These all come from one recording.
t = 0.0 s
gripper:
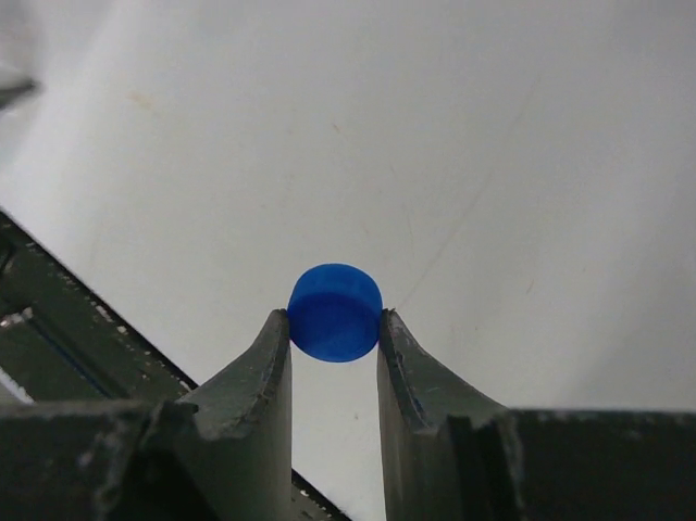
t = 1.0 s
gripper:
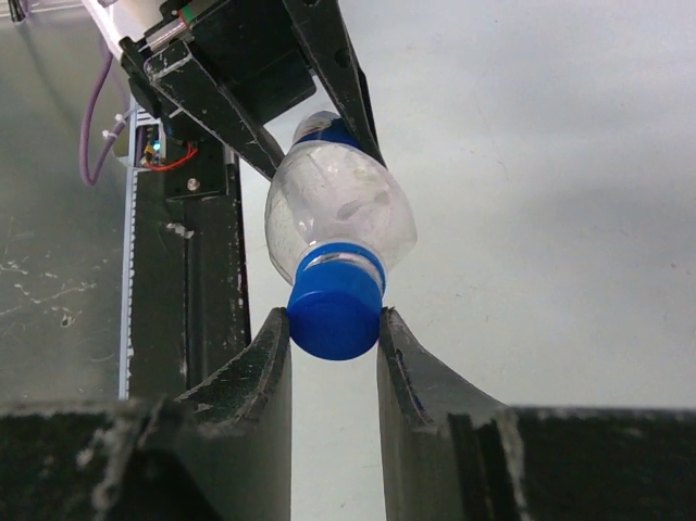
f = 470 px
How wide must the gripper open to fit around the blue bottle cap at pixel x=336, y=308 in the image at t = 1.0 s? 27 mm
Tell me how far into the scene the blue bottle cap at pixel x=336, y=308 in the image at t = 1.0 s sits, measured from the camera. 135 mm
